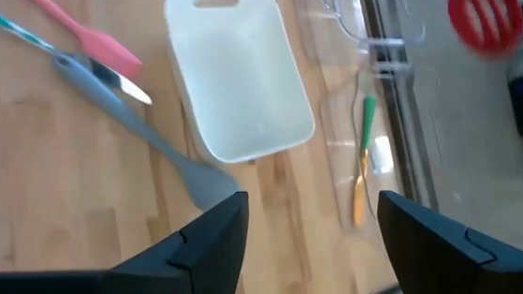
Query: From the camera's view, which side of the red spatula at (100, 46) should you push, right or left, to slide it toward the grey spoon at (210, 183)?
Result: left
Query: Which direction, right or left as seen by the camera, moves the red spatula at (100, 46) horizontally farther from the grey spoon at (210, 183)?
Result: left
